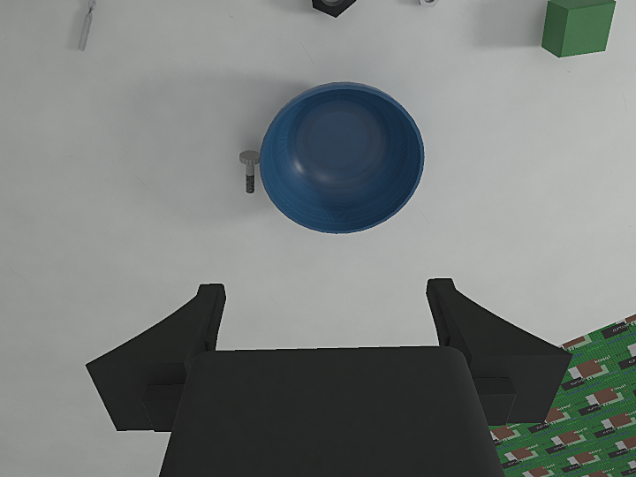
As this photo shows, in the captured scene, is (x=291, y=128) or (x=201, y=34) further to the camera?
(x=291, y=128)

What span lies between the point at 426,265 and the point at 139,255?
31.1 cm

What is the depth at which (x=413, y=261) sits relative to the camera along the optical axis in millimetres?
503

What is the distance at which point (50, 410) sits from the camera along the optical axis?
2.146ft

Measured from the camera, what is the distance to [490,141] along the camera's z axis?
0.42 metres

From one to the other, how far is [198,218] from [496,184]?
0.30 m

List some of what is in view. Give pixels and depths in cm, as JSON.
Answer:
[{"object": "bowl", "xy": [341, 158], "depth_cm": 42.2}, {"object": "block", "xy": [577, 26], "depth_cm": 33.0}, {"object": "bolt", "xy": [250, 162], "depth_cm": 40.6}]

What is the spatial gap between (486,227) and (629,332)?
156.7 centimetres

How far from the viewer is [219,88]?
386 mm

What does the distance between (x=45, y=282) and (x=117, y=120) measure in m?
0.23

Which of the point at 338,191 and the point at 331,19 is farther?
the point at 338,191

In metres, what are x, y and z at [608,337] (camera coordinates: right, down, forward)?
(1.063, 0.364, 1.683)

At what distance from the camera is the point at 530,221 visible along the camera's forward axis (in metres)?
0.47

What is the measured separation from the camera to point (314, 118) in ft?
1.31

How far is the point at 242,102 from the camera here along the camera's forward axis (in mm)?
394

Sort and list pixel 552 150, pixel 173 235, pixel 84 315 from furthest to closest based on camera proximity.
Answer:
1. pixel 84 315
2. pixel 173 235
3. pixel 552 150

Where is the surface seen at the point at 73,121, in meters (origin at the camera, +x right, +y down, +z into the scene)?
(-0.213, -0.102, 0.401)

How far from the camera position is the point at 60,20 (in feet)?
1.16
